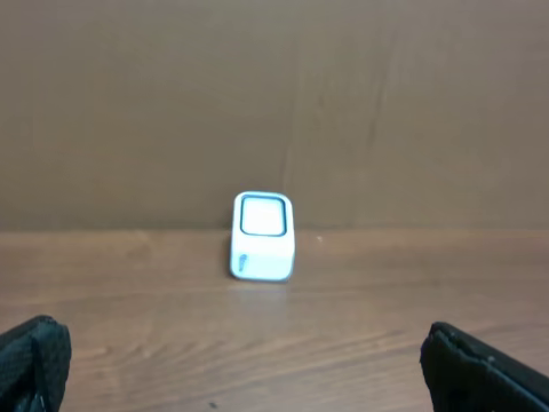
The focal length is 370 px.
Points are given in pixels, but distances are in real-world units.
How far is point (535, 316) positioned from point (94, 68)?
0.733 m

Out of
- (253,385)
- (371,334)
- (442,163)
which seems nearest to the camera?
(253,385)

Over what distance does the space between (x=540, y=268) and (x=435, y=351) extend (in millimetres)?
717

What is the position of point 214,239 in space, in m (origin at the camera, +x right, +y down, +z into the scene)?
(-0.105, 0.058, 0.639)

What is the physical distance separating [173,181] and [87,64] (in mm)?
221

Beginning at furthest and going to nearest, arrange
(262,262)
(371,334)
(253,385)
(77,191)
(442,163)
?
1. (442,163)
2. (77,191)
3. (262,262)
4. (371,334)
5. (253,385)

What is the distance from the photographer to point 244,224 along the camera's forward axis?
0.558 m

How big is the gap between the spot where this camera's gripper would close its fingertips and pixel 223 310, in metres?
0.419

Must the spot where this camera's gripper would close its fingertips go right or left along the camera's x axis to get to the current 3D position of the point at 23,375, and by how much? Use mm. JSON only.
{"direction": "left", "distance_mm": 45}

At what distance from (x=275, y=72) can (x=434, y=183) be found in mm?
370

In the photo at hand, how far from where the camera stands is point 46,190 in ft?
1.969

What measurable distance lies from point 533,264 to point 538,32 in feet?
1.255

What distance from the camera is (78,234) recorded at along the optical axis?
606 mm

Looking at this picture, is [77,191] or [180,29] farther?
[77,191]

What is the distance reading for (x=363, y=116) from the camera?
2.070 feet

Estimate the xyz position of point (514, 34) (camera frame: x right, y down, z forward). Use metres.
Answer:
(0.373, -0.268, 0.612)

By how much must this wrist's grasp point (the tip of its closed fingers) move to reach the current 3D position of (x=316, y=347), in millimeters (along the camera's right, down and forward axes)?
(60, 139, 367)

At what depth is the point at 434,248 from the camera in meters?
0.693

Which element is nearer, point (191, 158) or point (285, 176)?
point (191, 158)

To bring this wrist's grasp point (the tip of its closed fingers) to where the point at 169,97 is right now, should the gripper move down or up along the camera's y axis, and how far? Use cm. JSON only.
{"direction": "up", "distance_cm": 20.1}

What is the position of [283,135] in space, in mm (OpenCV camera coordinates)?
(13, -117, 621)

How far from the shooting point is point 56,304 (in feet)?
1.525

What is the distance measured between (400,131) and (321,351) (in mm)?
399

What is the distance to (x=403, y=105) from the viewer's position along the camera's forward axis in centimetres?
63.6

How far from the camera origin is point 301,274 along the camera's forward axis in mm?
583

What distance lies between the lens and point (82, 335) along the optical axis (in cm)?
42.7

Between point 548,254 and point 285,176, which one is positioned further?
point 548,254
